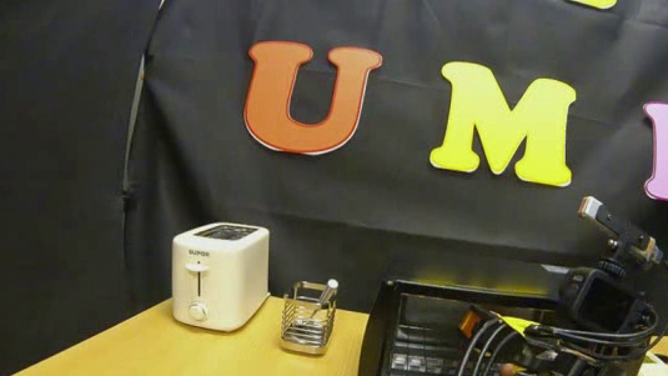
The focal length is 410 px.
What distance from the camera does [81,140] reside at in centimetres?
74.2

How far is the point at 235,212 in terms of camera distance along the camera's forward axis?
0.89 metres

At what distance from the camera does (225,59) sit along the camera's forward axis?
90.1 cm

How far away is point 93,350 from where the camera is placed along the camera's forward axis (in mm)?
421

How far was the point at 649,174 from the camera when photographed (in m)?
0.75

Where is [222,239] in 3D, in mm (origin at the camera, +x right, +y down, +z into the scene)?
(-170, 84, 583)

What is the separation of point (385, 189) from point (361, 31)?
16.89 inches

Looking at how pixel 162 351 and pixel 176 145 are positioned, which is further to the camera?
pixel 176 145

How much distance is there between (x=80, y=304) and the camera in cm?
75.3

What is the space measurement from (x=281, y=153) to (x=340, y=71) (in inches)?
9.72

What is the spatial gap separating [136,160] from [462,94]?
2.567ft

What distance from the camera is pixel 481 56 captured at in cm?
85.1

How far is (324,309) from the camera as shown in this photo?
1.794 feet

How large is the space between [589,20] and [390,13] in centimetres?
53.5

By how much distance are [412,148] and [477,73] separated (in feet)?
0.84

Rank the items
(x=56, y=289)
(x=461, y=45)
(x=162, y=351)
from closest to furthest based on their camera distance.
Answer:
(x=162, y=351)
(x=56, y=289)
(x=461, y=45)

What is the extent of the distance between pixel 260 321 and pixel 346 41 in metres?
0.71

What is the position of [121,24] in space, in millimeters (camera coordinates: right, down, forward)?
(-514, -442, 773)

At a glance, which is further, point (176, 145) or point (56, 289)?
point (176, 145)

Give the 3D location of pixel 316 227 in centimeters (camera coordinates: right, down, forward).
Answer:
(-3.9, 9.8, 86.8)

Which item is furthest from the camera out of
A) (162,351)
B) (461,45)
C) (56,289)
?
(461,45)

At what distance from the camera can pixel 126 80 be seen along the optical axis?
83.5 centimetres

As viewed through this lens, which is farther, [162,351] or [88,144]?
[88,144]
